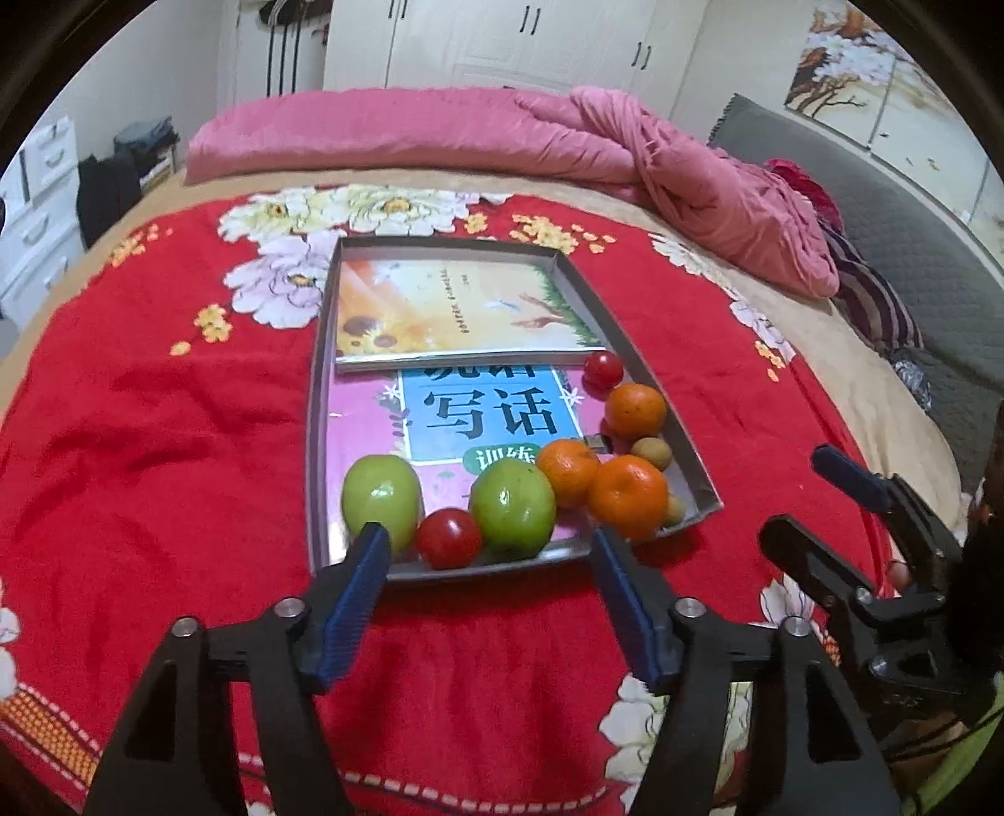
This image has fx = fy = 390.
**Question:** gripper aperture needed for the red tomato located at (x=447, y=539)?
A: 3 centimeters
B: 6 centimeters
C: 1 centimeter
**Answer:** A: 3 centimeters

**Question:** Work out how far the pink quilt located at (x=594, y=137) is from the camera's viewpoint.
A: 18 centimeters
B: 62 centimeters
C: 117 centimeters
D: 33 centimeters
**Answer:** B: 62 centimeters

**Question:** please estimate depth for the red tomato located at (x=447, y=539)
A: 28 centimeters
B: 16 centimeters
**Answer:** B: 16 centimeters

